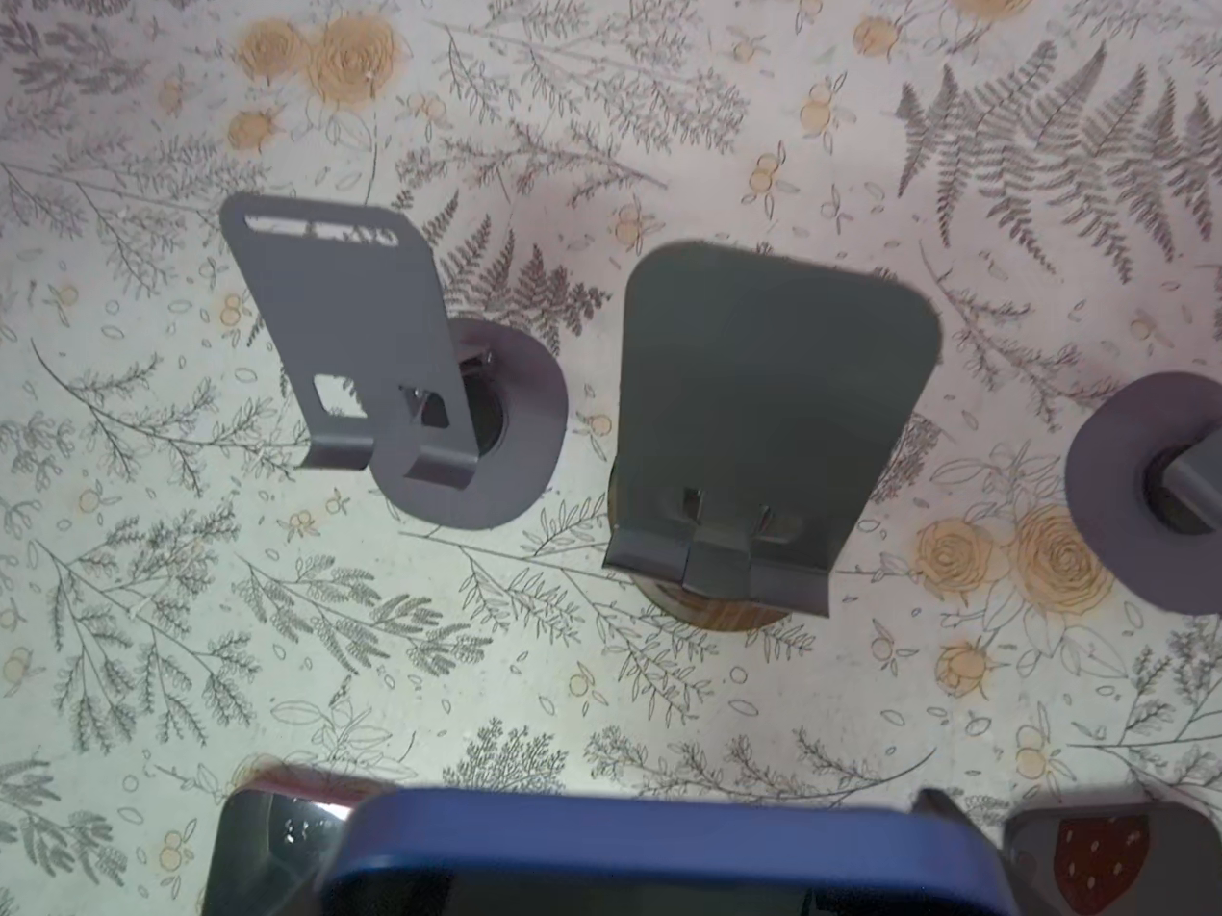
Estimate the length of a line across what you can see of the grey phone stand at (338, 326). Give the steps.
True span ≈ 13.7 cm
Opposite edges: (220, 216), (530, 505)
Span in the image = √((530 − 220)² + (505 − 216)²) = 424 px
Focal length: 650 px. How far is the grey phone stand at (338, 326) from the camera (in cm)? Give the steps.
Distance = focal length × true span ÷ span in the image = 650 × 13.7 ÷ 424 = 21.0 cm
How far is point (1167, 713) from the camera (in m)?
0.239
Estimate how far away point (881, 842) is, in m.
0.061
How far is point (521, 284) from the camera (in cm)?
28.0
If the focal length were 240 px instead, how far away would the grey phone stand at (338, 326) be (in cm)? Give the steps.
Distance = focal length × true span ÷ span in the image = 240 × 13.7 ÷ 424 = 7.8 cm
